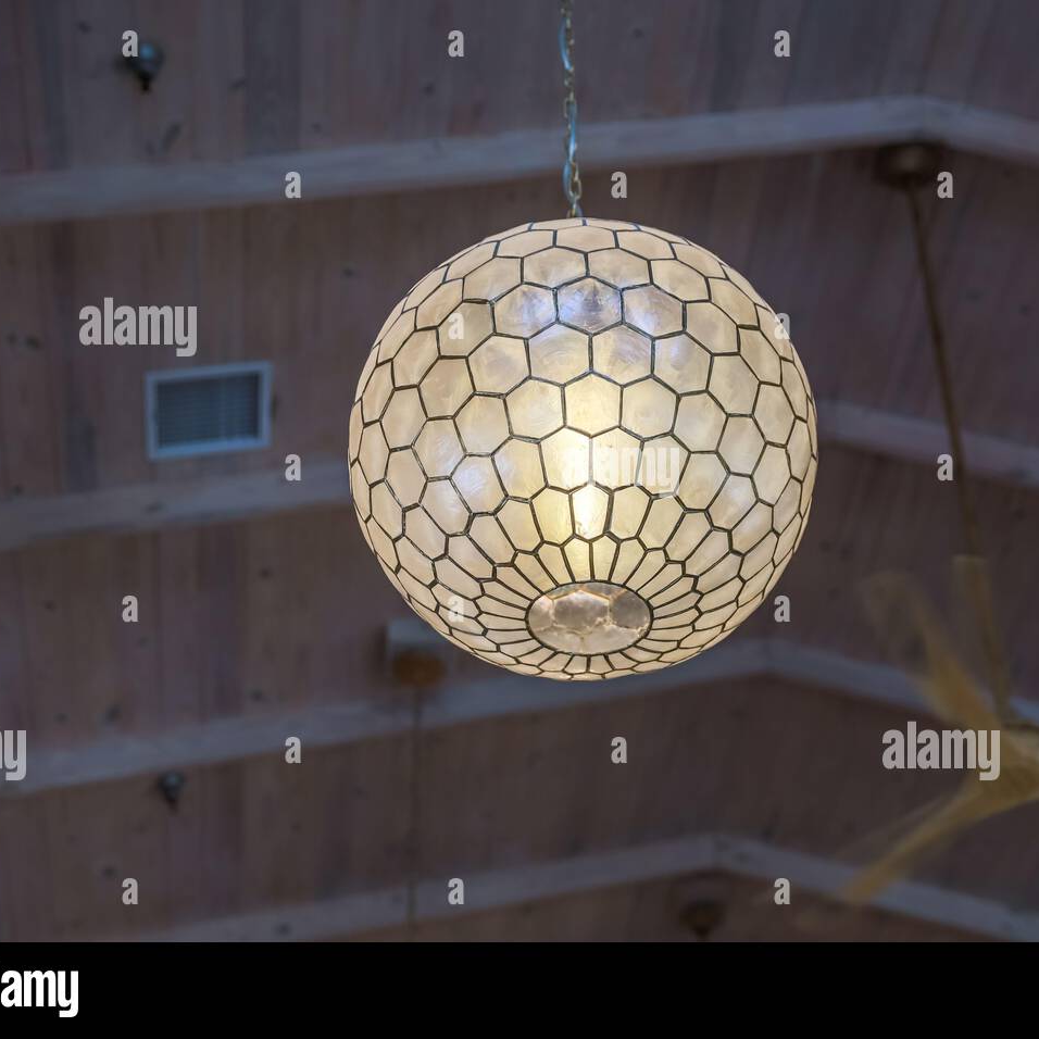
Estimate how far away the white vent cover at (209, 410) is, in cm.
430.1
